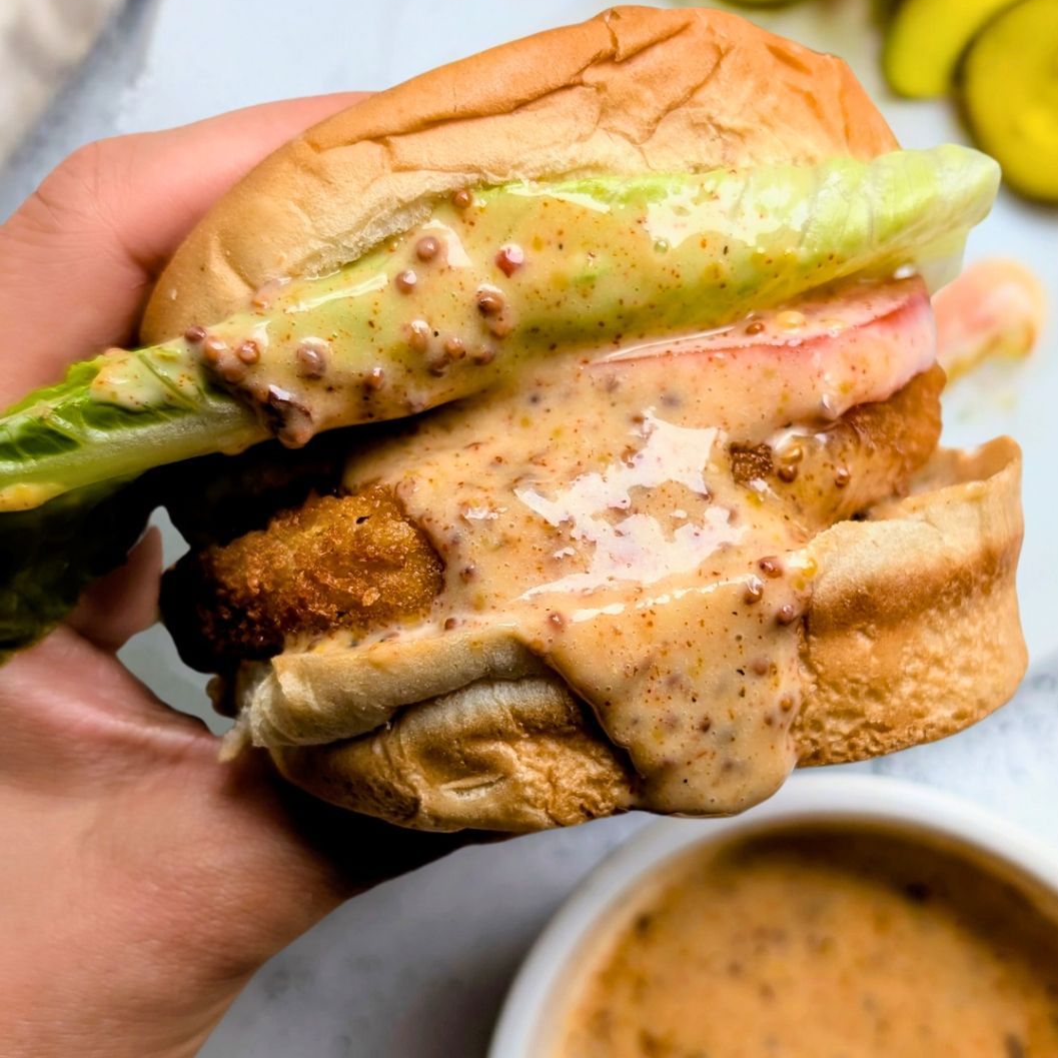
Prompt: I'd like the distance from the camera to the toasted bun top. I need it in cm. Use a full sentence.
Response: The range from the camera to the toasted bun top is 25.4 cm.

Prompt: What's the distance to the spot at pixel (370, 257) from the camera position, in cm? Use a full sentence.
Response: In this image, the depth of the spot at pixel (370, 257) is roughly 25.4 cm.

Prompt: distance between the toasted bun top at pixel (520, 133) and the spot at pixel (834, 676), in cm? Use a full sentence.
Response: In the real scene, the toasted bun top at pixel (520, 133) and the spot at pixel (834, 676) are separated by 8.3 cm, point to point.

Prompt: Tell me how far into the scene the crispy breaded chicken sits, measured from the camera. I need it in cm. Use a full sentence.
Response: From the viewpoint of this photo, the crispy breaded chicken is 25.5 cm away.

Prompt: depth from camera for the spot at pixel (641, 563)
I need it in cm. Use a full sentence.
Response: The spot at pixel (641, 563) has a depth from the camera of 25.1 cm.

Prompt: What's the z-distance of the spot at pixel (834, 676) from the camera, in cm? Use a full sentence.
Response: The z-distance from the camera to the spot at pixel (834, 676) is 26.0 cm.

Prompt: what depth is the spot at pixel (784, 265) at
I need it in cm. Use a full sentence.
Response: In this image, the depth of the spot at pixel (784, 265) is roughly 26.0 cm.

